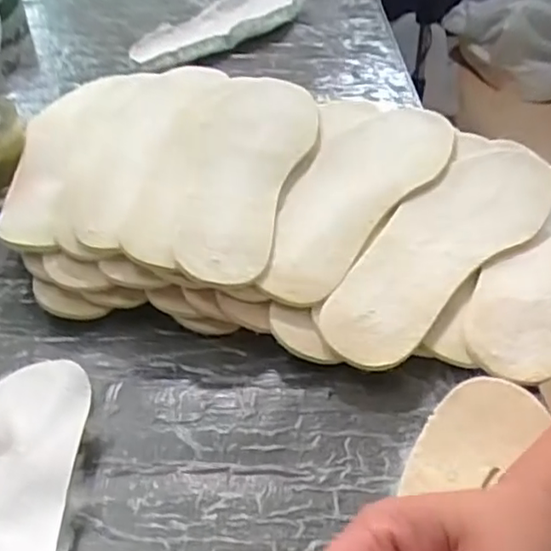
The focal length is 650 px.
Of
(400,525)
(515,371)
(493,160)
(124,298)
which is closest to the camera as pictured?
(400,525)

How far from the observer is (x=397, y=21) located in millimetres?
1784

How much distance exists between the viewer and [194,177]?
1.571 feet

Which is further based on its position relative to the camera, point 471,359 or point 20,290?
point 20,290

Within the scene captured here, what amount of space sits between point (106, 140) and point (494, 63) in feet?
7.178

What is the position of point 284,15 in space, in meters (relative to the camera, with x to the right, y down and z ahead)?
(0.011, -0.329, 0.816)

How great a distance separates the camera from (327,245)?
46.2 centimetres

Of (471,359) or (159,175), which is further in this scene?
(159,175)

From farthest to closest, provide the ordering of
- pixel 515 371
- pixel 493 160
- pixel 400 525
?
1. pixel 493 160
2. pixel 515 371
3. pixel 400 525

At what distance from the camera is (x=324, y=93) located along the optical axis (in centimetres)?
70.7

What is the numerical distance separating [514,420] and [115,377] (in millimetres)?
244

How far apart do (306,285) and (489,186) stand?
19.8 centimetres

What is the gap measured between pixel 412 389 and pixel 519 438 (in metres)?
0.072

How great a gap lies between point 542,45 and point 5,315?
95.78 inches

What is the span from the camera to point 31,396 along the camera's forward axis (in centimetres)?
38.4

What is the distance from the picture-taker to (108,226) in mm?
441

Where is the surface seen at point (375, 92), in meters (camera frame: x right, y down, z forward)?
(0.110, -0.202, 0.714)

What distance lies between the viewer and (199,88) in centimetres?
58.0

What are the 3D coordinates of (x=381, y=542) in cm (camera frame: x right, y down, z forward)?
(3.6, 9.2, 22.6)

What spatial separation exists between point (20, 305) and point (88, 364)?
3.25 inches

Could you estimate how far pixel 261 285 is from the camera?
42.3cm

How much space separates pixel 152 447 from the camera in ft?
1.251

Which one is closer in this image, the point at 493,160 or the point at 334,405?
the point at 334,405
